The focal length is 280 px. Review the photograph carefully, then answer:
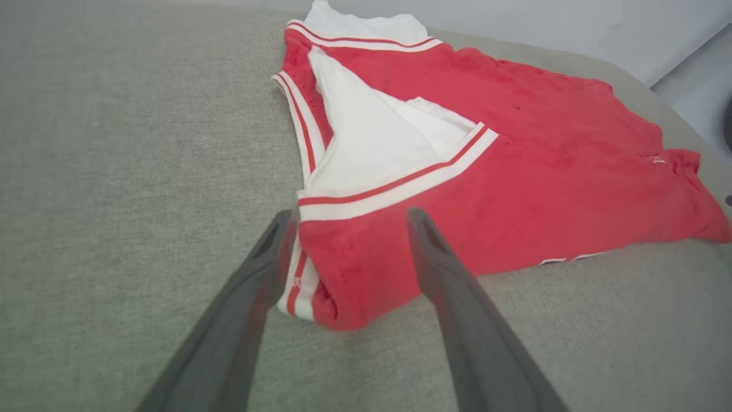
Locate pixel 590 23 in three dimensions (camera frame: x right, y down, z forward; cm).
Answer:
(52.5, -40.1, 62.6)

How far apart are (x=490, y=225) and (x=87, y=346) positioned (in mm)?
209

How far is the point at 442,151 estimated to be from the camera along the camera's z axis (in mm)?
199

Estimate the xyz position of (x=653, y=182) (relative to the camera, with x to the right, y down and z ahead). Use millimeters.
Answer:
(273, -12, 253)

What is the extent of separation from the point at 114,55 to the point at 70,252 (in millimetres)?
155

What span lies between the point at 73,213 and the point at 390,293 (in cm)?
15.7

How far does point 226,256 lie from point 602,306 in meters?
0.236

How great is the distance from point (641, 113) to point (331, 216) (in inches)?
19.61

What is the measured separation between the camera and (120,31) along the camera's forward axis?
0.212 meters

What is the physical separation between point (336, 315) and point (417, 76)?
22.0 cm

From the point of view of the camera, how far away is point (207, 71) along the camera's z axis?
204 millimetres

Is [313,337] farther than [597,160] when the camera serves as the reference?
No

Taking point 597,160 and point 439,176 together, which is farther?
point 597,160

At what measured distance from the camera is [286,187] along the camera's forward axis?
0.535ft

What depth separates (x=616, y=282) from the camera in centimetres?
19.5

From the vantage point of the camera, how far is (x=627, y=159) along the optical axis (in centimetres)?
26.7

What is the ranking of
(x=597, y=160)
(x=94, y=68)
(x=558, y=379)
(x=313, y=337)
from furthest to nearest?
(x=597, y=160) → (x=94, y=68) → (x=558, y=379) → (x=313, y=337)

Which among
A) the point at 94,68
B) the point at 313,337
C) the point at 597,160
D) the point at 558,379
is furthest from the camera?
the point at 597,160

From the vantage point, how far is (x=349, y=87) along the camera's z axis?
186 mm

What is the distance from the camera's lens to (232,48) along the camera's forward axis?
0.748 feet

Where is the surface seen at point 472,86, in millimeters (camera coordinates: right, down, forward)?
(106, -109, 276)

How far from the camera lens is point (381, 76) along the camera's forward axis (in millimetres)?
241

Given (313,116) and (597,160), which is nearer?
(313,116)
